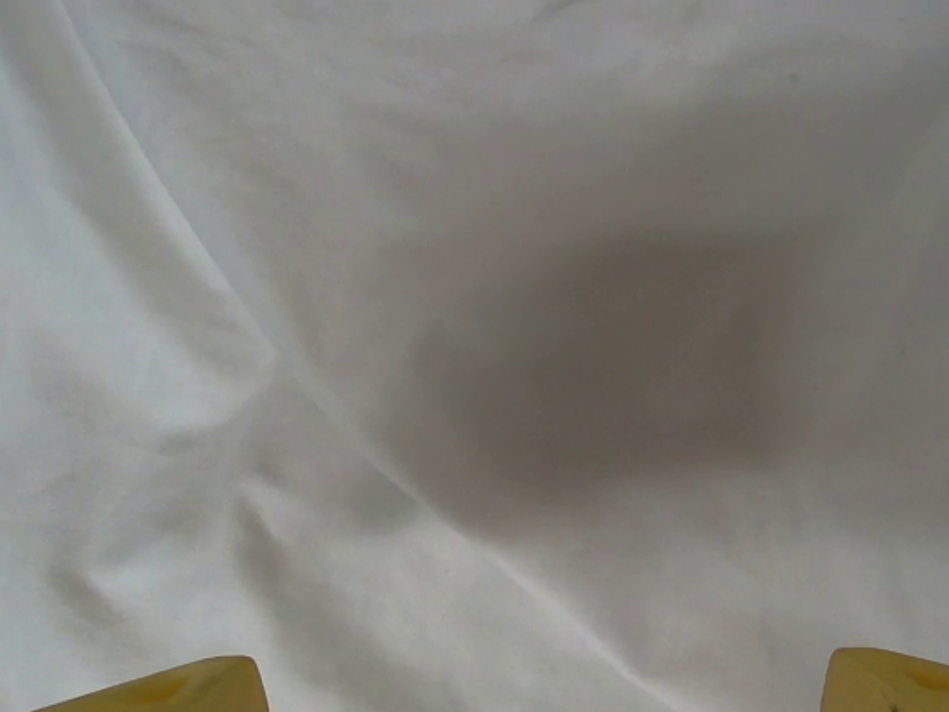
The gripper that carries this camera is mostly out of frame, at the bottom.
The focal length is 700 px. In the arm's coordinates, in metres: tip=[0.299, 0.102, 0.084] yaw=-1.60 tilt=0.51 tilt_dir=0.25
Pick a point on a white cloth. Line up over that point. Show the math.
White cloth: pixel (533, 366)
Spot straight below the gripper: (587, 585)
Error right in the picture ≈ -0.011 m
Error up in the picture ≈ 0.051 m
Picture right, in the arm's axes = (cos(yaw), sin(yaw)) = (cos(-1.60), sin(-1.60)) = (-0.029, -1.000)
Picture up, in the arm's axes = (-sin(yaw), cos(yaw)) = (1.000, -0.029)
Move = error right × picture right + error up × picture up = -0.011 × (-0.029, -1.000) + 0.051 × (1.000, -0.029) = (0.051, 0.010) m
Goal = tip + move = (0.299, 0.102) + (0.051, 0.010) = (0.350, 0.112) m
Distance to move = √(0.051² + 0.010²) = 0.052 m
Already lined up (within 0.02 m)? 0.052 ≥ 0.02, so no
